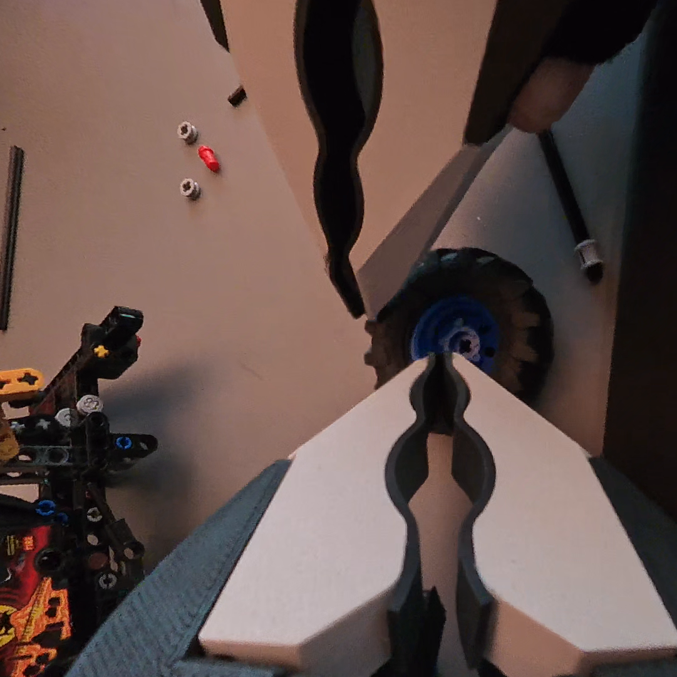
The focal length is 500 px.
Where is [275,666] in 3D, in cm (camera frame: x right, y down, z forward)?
(-0.8, 4.1, 6.0)

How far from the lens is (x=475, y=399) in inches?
4.27

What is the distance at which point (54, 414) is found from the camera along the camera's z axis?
0.724 feet

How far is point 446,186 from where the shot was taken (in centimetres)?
10.6

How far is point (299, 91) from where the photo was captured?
0.379 feet

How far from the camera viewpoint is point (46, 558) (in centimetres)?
16.6

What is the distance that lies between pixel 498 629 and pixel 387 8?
0.328 feet

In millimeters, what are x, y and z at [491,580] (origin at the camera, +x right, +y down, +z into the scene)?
(22, 34, 65)

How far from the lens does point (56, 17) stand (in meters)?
0.325

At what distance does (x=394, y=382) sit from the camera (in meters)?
0.119

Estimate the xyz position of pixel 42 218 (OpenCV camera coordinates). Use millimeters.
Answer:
(-139, -55, 301)

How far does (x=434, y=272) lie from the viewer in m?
0.151

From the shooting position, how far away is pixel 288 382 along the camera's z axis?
202 mm
